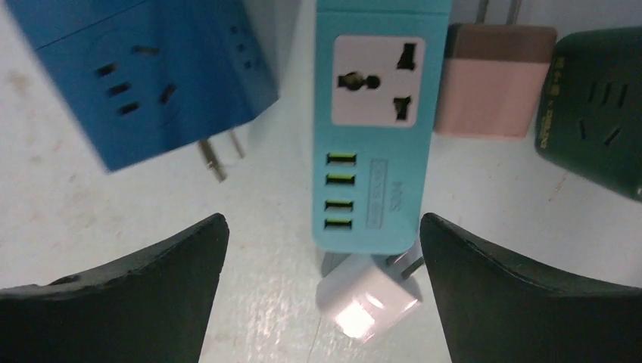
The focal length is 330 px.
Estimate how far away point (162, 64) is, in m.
0.10
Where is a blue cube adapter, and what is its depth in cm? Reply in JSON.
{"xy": [151, 83], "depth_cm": 10.2}
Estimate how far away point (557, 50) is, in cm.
13.7
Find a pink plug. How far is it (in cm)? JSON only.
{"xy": [488, 91], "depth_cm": 13.0}
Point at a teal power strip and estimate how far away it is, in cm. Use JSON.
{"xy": [375, 128], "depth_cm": 13.3}
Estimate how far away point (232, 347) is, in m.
0.22
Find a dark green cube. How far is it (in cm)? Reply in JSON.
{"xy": [598, 106], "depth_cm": 11.8}
